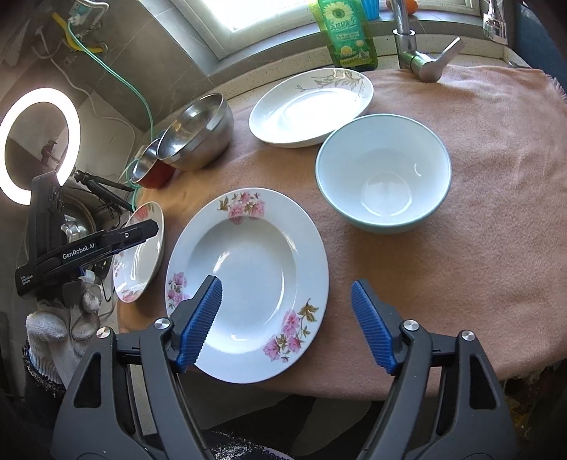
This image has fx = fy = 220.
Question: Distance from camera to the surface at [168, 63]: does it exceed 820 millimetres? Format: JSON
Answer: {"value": false}

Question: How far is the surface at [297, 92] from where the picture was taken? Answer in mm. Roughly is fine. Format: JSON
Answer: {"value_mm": 309}

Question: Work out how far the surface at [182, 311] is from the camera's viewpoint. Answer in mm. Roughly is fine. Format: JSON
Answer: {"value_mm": 80}

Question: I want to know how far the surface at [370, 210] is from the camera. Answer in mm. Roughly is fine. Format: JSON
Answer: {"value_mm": 178}

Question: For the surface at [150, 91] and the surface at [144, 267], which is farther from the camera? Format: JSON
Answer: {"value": "surface at [150, 91]"}

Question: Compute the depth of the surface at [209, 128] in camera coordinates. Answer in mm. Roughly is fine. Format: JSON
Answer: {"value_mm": 261}

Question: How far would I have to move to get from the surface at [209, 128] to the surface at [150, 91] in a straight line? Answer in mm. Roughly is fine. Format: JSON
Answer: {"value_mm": 428}

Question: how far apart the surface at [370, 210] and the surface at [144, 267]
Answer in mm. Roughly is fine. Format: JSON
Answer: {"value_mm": 346}

